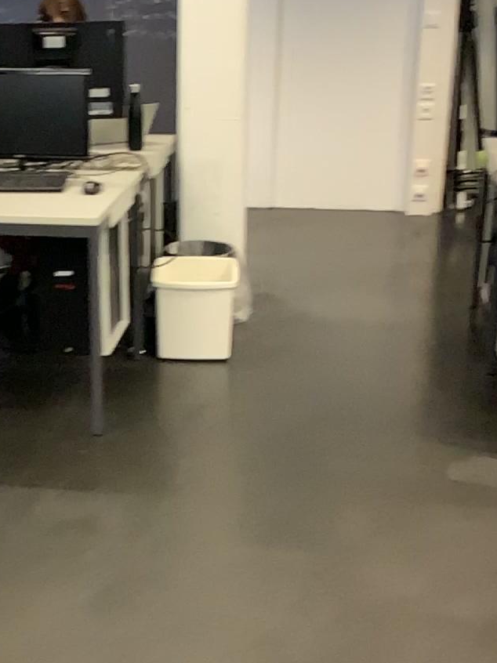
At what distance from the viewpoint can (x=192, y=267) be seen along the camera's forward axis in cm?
480

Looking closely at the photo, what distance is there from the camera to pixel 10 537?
334cm

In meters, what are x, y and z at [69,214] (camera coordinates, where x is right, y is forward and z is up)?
(-0.58, 4.00, 0.38)

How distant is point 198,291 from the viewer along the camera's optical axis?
4755 mm

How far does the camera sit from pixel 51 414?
4180 mm

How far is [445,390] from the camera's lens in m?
4.50

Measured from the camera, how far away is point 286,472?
380 cm

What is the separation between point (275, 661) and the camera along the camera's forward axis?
9.25 ft

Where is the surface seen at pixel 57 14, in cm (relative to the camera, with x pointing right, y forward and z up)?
(-71, 460, 118)

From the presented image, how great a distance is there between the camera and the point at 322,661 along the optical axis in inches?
111

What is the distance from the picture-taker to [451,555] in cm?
333
